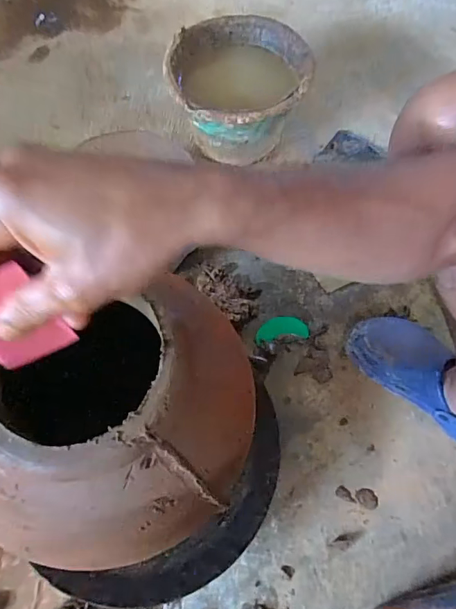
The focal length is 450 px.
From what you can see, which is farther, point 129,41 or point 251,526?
point 129,41

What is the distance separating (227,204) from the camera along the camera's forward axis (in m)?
0.23

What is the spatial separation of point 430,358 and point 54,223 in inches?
22.72

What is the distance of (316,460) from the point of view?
0.63m

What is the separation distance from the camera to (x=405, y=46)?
972 millimetres

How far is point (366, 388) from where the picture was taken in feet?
2.23

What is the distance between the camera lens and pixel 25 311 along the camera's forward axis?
23.7cm

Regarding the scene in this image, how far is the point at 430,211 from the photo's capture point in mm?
289

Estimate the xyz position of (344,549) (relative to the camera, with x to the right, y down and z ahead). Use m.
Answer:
(0.152, 0.319, 0.584)

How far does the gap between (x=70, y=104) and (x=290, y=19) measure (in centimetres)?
54.0

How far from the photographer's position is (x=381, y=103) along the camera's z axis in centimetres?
92.3

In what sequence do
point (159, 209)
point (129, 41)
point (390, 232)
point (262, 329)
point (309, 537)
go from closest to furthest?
point (159, 209), point (390, 232), point (309, 537), point (262, 329), point (129, 41)

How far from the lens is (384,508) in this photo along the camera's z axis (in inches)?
24.04

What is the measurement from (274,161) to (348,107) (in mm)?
206

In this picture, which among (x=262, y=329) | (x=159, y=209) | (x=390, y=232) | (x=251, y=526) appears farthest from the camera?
(x=262, y=329)

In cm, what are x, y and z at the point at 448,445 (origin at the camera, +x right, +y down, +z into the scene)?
(31.8, 20.3, 64.5)

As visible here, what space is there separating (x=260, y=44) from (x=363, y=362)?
0.61 meters

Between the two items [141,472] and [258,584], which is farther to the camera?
[258,584]

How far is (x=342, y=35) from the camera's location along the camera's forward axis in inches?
39.28

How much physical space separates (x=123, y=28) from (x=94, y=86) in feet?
0.61

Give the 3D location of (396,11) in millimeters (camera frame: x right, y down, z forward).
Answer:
(395, -686, 1048)

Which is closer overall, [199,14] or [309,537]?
[309,537]

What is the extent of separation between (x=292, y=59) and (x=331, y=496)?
2.396 ft
